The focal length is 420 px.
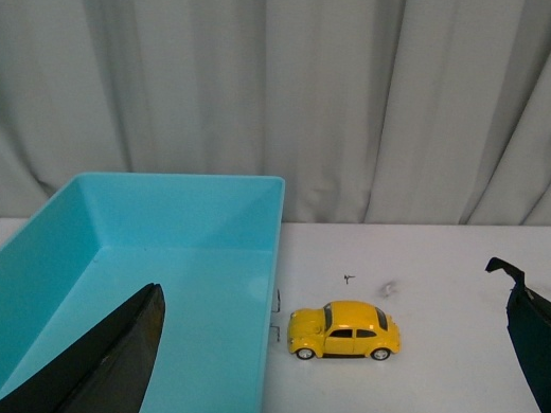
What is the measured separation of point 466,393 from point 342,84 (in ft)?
1.049

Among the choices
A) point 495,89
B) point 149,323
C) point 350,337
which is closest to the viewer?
point 149,323

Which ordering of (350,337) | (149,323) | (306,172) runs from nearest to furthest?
(149,323) < (350,337) < (306,172)

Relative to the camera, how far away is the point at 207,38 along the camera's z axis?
42.8 cm

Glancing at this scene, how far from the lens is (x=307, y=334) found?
38.1 cm

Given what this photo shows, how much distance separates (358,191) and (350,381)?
0.244 metres

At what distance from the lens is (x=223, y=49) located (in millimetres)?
437

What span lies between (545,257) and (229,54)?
0.452 metres

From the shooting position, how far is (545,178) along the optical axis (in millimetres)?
519

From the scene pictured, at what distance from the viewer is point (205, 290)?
464 millimetres

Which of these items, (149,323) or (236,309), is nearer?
(149,323)

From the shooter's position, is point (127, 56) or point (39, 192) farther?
point (39, 192)

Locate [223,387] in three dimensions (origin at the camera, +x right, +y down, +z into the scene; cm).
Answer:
(-4.5, 15.4, 36.4)

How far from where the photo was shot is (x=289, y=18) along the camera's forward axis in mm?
405

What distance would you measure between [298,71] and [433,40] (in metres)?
0.138

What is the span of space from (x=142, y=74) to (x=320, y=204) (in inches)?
10.47

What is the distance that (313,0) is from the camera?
0.396 meters

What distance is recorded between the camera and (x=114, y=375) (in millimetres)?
78

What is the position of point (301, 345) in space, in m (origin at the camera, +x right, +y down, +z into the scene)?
(0.023, 0.125, 0.380)

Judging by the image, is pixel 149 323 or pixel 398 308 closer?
pixel 149 323

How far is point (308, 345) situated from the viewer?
0.380 metres

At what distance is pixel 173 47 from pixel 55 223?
21.9 cm

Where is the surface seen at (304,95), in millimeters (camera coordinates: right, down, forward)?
(32, -120, 455)
